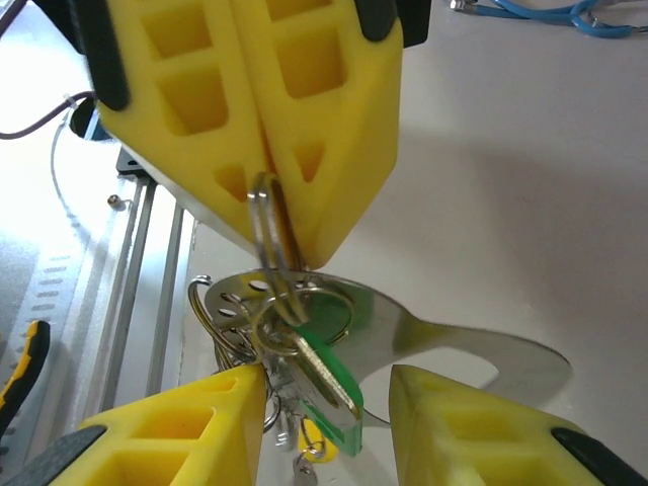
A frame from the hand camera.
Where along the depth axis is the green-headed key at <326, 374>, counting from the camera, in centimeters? Estimated at 8.3 centimeters.
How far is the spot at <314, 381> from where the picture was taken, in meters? Approximately 0.086 meters.
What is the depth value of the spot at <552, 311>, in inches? The spot at <552, 311> sits about 11.0 inches away.
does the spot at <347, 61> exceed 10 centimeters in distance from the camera no
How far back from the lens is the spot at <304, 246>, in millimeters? Maybe 65 millimeters.
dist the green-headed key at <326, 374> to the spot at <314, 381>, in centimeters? About 0.5 centimeters, straight-line.
